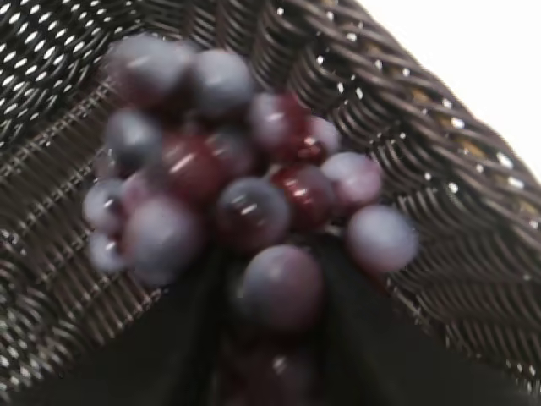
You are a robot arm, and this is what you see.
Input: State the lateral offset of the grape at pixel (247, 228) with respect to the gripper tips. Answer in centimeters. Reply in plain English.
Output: The lateral shift required before the jaws line up with the grape at pixel (247, 228) is 0.5 centimeters left.
